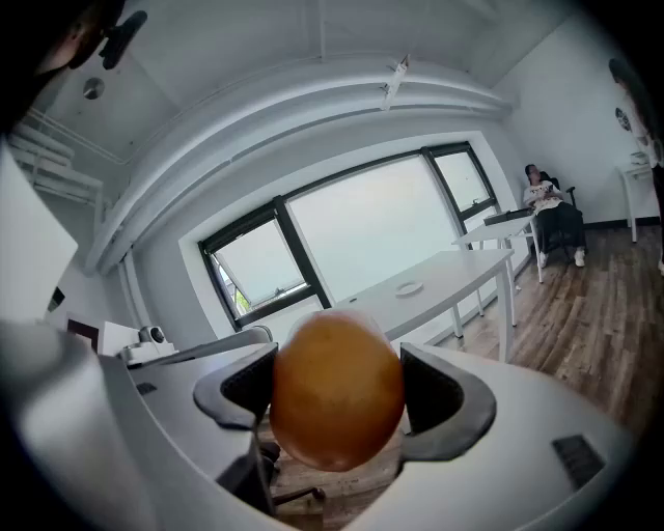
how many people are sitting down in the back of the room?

Just one

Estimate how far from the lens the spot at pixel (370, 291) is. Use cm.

The depth of the spot at pixel (370, 291) is 97.7cm.

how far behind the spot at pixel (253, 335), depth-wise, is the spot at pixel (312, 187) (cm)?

The depth offset of the spot at pixel (312, 187) relative to the spot at pixel (253, 335) is 120.5cm.

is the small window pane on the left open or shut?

It's tilted open.

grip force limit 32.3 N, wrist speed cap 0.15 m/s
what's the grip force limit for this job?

32.3 N

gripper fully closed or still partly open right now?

It's partly open, with its jaws on either side of a round orange-brown object.

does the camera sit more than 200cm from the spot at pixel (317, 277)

Nope.

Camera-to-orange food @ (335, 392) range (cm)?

The distance between the camera and the orange food @ (335, 392) comes out to 6.2cm.

